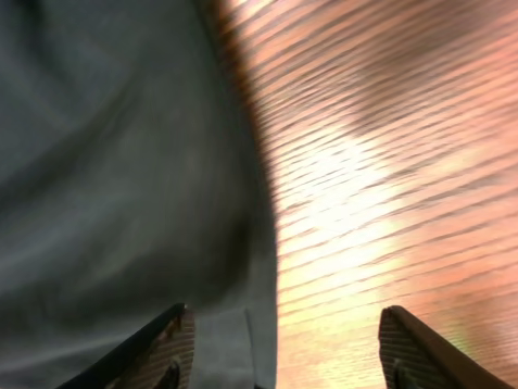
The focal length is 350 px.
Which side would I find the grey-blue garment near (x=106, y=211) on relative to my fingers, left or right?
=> left
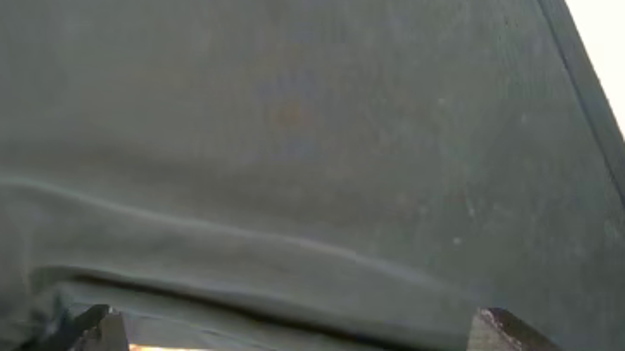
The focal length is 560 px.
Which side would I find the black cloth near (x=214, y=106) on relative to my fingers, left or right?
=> left
